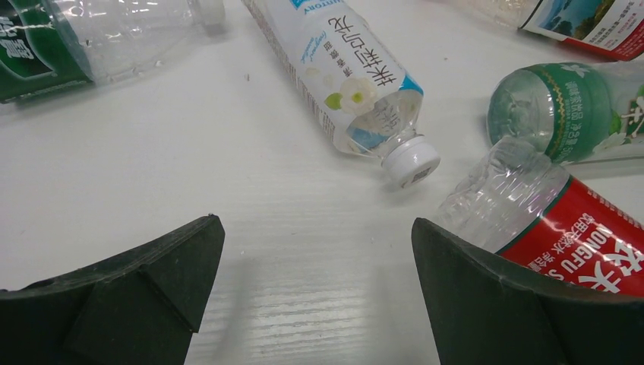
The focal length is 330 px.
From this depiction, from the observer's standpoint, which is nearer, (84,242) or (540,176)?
(540,176)

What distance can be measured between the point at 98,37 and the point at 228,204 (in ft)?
0.502

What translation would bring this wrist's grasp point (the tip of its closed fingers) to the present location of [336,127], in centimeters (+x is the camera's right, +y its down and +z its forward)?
(1.0, -5.1, 4.4)

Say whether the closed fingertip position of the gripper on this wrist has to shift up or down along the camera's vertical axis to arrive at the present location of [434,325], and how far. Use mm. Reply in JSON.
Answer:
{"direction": "down", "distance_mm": 35}

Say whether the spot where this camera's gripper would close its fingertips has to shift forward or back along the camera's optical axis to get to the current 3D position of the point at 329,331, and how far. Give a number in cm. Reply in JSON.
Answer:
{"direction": "forward", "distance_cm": 2.5}

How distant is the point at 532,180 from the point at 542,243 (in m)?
0.030

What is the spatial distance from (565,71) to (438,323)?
165mm

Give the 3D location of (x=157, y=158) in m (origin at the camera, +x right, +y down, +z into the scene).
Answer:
(-0.112, -0.018, 0.218)

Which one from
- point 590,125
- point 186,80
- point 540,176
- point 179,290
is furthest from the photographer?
point 186,80

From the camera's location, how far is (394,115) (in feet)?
0.617

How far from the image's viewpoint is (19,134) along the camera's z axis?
0.220 metres

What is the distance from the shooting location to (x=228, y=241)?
195 millimetres

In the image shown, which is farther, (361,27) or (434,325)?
(361,27)

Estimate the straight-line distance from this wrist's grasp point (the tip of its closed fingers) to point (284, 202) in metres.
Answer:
0.063

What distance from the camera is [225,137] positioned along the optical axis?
0.229 m

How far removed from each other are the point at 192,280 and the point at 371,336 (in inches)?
4.07

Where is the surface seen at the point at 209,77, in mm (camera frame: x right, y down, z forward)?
(-90, -85, 255)

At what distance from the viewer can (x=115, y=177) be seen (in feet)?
0.688

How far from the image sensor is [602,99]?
180 millimetres

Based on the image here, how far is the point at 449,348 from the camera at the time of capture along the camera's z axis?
105 mm

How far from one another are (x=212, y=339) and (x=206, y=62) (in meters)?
0.203

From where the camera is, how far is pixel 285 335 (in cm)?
17.3

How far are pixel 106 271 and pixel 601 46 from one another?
36.7cm

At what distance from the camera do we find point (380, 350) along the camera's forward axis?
0.564 ft

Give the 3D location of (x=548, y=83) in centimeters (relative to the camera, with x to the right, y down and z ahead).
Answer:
(12.5, -5.8, 18.3)

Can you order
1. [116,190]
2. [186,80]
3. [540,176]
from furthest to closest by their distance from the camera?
[186,80] → [116,190] → [540,176]
